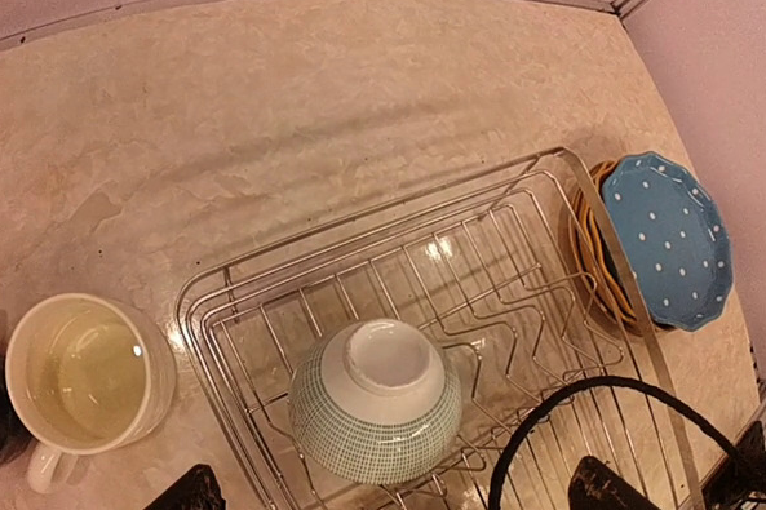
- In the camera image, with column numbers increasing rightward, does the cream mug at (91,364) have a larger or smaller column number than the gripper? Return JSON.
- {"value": "smaller"}
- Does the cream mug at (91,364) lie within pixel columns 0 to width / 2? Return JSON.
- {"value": "yes"}
